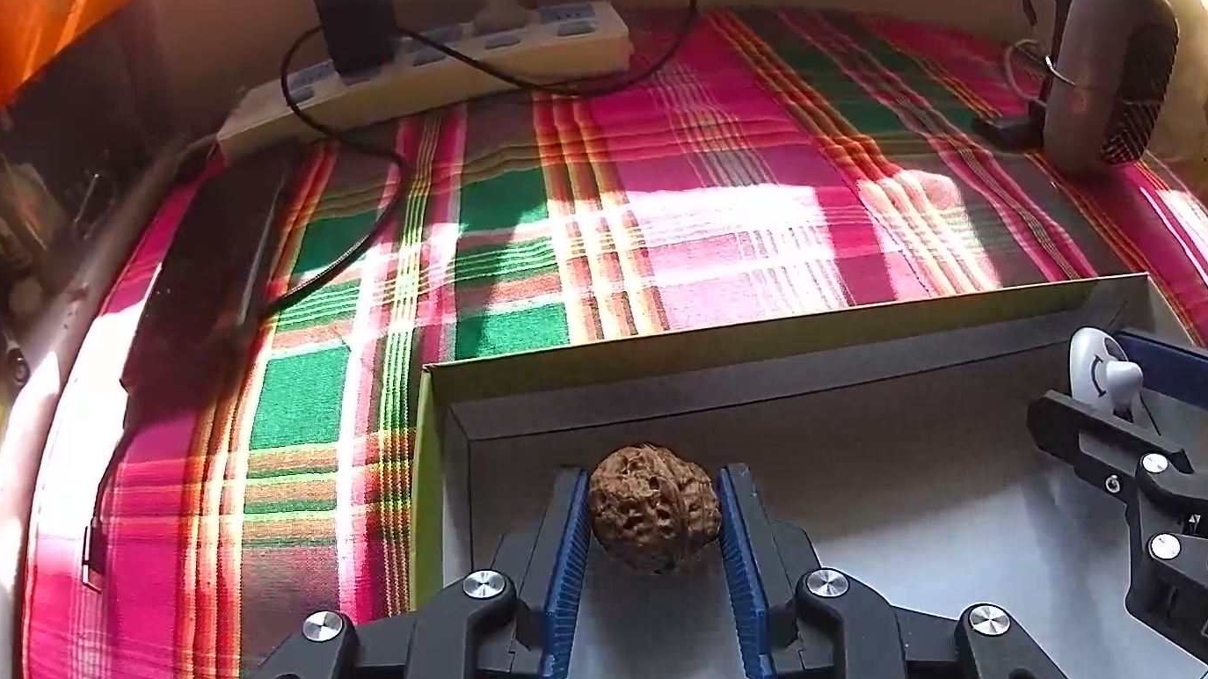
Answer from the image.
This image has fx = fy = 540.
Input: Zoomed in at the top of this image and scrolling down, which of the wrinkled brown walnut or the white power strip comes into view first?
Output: The white power strip
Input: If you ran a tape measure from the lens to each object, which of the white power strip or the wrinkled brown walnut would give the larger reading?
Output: The white power strip
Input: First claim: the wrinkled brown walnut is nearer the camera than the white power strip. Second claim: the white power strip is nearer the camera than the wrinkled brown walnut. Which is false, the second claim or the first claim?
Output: The second claim
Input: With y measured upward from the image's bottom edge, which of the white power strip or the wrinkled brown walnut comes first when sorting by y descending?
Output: The white power strip
